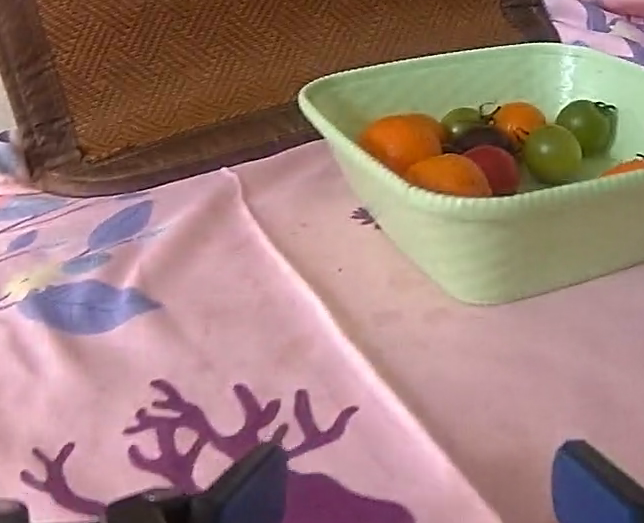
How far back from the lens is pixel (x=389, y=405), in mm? 232 millimetres or so.
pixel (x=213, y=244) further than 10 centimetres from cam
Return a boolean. true
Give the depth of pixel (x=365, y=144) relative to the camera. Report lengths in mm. 324 millimetres.
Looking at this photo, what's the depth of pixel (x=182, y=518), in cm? Estimated at 10.1 centimetres.
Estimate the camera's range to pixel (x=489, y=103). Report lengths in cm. Approximately 38.9 centimetres.
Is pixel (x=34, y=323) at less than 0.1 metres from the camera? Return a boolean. false
